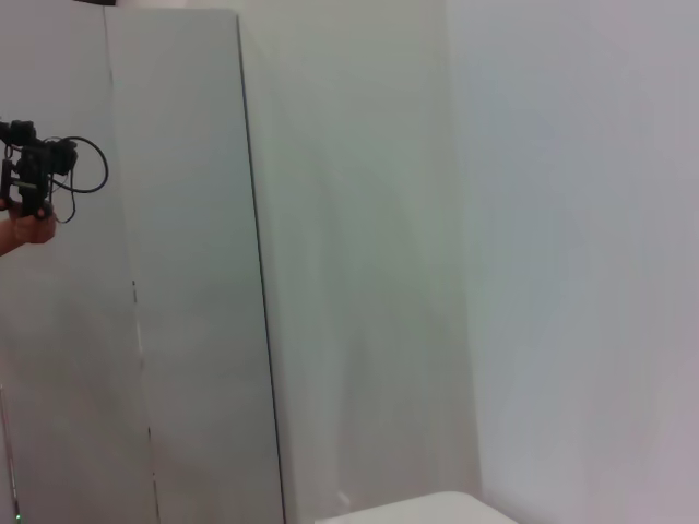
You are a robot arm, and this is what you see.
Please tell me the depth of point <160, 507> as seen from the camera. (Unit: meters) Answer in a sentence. From where the picture was taken, point <160, 507> is about 2.00m away.
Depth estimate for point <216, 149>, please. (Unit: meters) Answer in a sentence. The camera sees point <216, 149> at a depth of 1.74m.
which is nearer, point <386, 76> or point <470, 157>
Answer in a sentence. Of point <386, 76> and point <470, 157>, the shallower in depth is point <470, 157>.
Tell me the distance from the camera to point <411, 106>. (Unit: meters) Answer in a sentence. The photo places point <411, 106> at a depth of 0.87m.
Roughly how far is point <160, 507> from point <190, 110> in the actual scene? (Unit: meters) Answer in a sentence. The real-world distance between point <160, 507> and point <190, 110> is approximately 1.17m.
